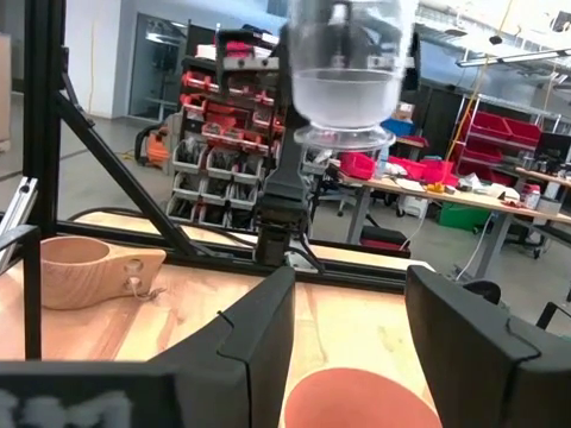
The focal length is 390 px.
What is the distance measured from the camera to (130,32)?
190.05 inches

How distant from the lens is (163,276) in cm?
58.7

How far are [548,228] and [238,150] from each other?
307.8cm

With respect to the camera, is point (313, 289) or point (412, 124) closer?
point (313, 289)

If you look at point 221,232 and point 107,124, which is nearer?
point 221,232

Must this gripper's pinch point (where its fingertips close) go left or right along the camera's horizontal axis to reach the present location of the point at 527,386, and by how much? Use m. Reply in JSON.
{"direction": "right", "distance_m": 0.017}

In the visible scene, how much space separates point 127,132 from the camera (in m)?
4.70

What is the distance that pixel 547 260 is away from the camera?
153.54 inches

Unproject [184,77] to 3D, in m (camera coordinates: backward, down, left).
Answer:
(-2.154, -0.747, 0.547)

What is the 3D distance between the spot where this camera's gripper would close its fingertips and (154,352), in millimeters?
381

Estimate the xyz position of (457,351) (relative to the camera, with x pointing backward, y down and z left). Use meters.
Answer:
(-0.073, 0.027, -0.034)

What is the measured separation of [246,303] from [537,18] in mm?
5585

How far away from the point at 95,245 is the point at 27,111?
0.690 feet

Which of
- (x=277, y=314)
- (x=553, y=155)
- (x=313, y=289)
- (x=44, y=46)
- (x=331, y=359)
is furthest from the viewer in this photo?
(x=553, y=155)

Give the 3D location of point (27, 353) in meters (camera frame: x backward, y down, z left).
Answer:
(-0.293, 0.103, 0.188)

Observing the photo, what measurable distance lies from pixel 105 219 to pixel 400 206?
3.89 m

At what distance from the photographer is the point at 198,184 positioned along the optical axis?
2221 mm

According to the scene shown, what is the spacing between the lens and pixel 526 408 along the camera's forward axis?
2.07 inches

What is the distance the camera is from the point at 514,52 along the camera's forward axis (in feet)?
15.28

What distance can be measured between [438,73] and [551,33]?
4.276ft

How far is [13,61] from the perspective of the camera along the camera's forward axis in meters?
3.71

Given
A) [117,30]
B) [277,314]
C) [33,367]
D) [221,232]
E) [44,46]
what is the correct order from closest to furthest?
[33,367] → [277,314] → [44,46] → [221,232] → [117,30]

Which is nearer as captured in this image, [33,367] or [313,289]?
[33,367]

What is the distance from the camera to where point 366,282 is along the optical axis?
0.67 meters

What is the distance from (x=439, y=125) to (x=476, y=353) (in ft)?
14.54

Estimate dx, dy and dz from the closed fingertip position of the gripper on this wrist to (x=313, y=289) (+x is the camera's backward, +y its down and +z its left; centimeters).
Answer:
(-53.0, 10.6, -2.9)

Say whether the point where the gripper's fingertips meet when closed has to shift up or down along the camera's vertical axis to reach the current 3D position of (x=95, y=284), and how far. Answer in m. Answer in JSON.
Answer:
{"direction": "down", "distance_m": 0.066}
